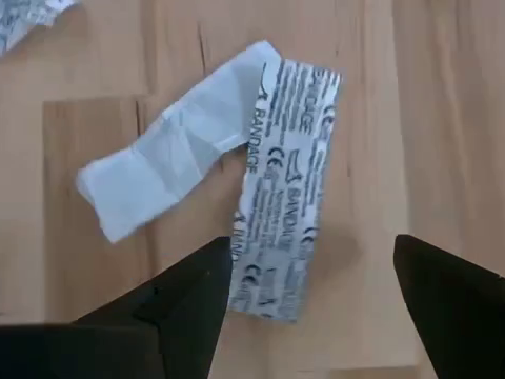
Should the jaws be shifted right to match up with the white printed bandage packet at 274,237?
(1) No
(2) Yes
(1) No
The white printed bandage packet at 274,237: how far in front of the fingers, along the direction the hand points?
0.4 in
